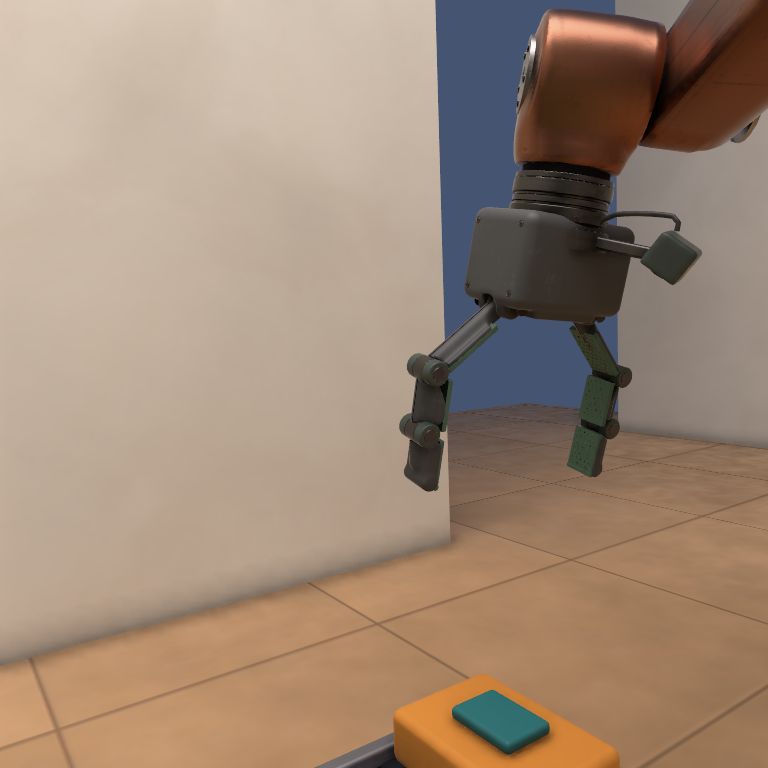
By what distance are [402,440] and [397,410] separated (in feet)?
0.143

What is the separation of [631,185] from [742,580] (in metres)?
1.357

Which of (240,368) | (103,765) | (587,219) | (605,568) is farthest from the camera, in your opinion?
(605,568)

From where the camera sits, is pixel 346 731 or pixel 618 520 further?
pixel 618 520

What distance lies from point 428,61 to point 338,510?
630 mm

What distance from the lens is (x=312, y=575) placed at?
883 millimetres

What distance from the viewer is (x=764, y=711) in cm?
55.8

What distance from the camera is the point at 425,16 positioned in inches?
37.17

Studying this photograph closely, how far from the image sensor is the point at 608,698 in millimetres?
585

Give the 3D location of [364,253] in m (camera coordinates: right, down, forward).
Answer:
(-0.026, -0.173, 0.905)

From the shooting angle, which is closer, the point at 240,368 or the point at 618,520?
the point at 240,368

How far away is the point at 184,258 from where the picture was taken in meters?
0.769

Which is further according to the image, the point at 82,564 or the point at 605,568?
the point at 605,568

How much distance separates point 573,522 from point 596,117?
816 mm

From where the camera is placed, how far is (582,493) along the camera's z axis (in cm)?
128.5

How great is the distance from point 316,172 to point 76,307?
33.6 cm

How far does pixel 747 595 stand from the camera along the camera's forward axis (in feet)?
2.594

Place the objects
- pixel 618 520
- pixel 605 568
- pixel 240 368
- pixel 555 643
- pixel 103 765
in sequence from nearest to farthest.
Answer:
pixel 103 765 < pixel 555 643 < pixel 240 368 < pixel 605 568 < pixel 618 520

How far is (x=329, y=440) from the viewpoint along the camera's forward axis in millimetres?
888

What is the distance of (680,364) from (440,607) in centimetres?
130.5

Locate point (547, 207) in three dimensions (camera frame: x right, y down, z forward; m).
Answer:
(0.100, -0.108, 0.418)

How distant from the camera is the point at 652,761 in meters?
0.500

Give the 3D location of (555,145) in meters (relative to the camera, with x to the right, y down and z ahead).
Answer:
(0.103, -0.144, 0.411)
